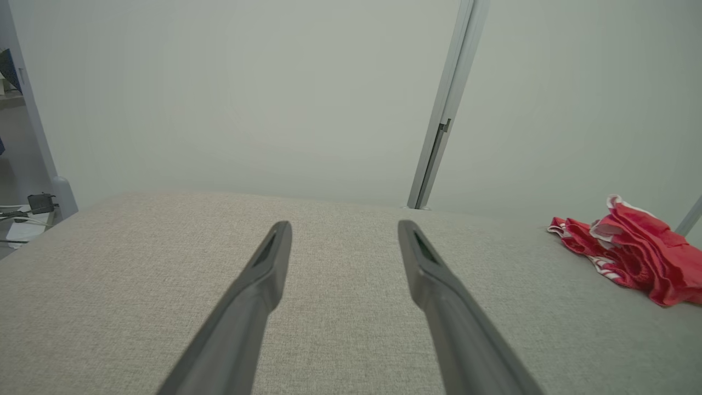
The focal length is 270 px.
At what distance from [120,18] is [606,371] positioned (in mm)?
964

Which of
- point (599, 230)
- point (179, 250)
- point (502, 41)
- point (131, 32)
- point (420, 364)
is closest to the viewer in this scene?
point (420, 364)

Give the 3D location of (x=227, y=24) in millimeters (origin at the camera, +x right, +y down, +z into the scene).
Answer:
(-269, -402, 571)

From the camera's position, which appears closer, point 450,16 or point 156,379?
point 156,379

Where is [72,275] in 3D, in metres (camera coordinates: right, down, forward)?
(-0.275, 0.065, 0.253)

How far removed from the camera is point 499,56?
657 millimetres

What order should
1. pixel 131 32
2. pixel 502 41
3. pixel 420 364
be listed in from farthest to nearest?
pixel 502 41 > pixel 131 32 > pixel 420 364

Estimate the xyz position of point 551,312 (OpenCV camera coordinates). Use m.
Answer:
(0.220, 0.114, 0.289)

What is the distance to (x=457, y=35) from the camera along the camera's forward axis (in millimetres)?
629

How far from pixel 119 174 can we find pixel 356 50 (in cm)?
69.1

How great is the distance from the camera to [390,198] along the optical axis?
803 millimetres

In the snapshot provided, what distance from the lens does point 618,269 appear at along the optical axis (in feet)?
1.219

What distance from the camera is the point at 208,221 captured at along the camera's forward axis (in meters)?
0.364

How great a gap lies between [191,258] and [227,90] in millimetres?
493

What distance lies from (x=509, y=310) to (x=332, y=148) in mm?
558

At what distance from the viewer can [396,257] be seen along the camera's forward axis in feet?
1.119

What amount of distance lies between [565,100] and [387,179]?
524mm

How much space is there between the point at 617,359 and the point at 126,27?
96.6cm

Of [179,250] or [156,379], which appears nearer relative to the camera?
[156,379]

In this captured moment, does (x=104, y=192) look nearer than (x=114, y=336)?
No

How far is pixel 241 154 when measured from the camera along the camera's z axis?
70.5cm

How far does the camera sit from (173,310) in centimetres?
22.9

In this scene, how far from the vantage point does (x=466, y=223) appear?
469 mm
